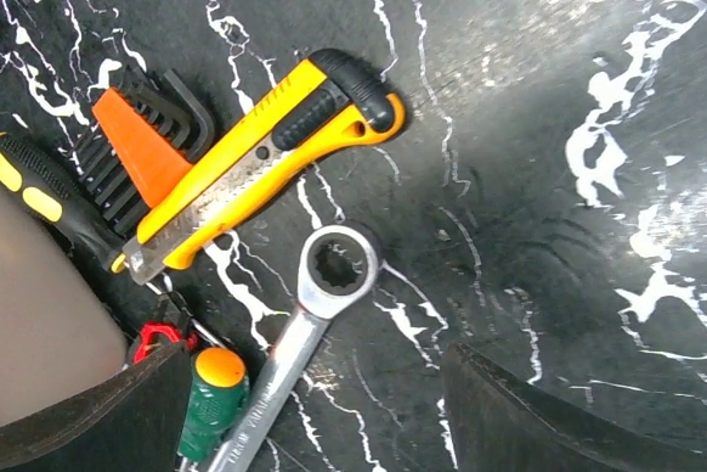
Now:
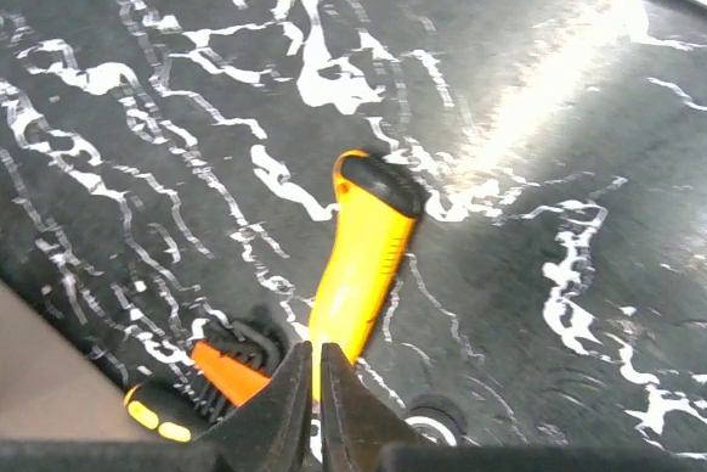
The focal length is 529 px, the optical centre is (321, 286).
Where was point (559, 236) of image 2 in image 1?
[629, 39]
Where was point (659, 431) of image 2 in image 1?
[643, 319]
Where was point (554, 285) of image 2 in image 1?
[595, 106]
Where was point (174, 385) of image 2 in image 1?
[57, 148]
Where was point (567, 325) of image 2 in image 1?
[590, 164]
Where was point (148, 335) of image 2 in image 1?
[33, 70]
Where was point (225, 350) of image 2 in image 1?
[135, 106]
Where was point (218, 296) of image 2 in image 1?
[143, 31]
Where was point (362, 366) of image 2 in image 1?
[312, 169]
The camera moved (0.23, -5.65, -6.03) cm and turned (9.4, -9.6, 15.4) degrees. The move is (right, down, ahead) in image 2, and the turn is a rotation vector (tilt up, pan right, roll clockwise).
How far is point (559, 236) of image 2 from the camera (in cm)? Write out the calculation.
In image 1: (629, 39)
Lens distortion: small
Without the rotation = (629, 39) rotated by (-9.4, 9.6, -15.4) degrees = (659, 33)
Disparity in y = 33 - 236 = -203 px
Pixels from centre = 33 - 286 = -253 px
Depth = (focal length * move down - pixels from centre * move ahead) / disparity = (529 * (-5.65) - (-253) * (-6.03)) / (-203) = (-2988.85 - 1525.59) / (-203) = -4514.44 / (-203) = 22.2 cm
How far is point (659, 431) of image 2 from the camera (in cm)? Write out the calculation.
In image 1: (643, 319)
Lens distortion: small
Without the rotation = (643, 319) rotated by (-9.4, 9.6, -15.4) degrees = (793, 304)
Disparity in x = 793 - 659 = 134 px
Pixels from centre = 793 - 321 = 472 px
Depth = (focal length * move right - pixels from centre * move ahead) / disparity = (529 * 0.23 - 472 * (-6.03)) / 134 = (121.67 - (-2846.16)) / 134 = 2967.83 / 134 = 22.1 cm
